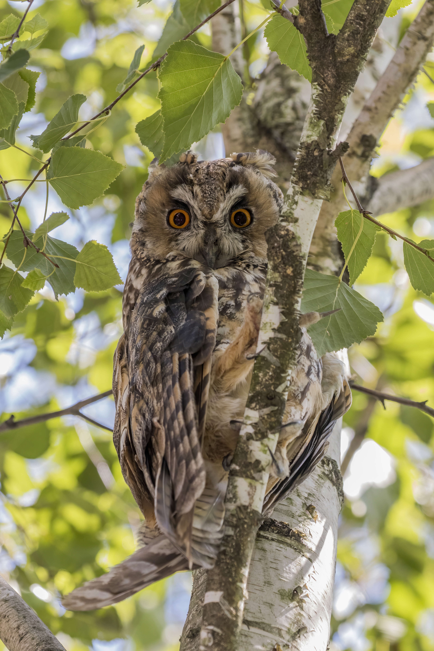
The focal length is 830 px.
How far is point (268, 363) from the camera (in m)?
0.493
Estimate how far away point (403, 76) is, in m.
0.795
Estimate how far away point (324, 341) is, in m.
0.565
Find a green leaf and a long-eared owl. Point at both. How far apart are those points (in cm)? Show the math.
Green leaf: at (194, 94), depth ≈ 56.7 cm
Long-eared owl: at (200, 365), depth ≈ 57.2 cm
Gap across the image ≈ 18.6 cm
Depth gap = 57.2 - 56.7 = 0.5 cm
Straight-line distance = √(gap across the image² + depth gap²) = √(18.6² + 0.5²) = 18.6 cm
